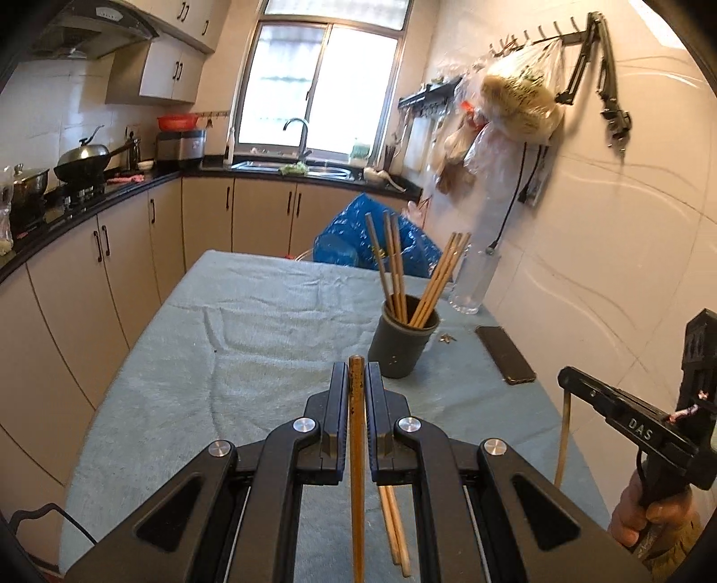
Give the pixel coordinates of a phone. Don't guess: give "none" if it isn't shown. (505, 354)
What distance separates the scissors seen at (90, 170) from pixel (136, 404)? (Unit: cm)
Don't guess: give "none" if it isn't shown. none
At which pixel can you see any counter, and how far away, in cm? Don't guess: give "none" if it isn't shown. (251, 341), 39.4 cm
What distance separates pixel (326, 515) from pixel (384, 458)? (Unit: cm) It's about 22.6 cm.
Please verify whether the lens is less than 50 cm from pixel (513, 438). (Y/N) Y
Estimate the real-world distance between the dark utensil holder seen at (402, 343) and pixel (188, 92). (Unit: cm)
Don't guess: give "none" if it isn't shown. Roughly 217.8 cm in a straight line.
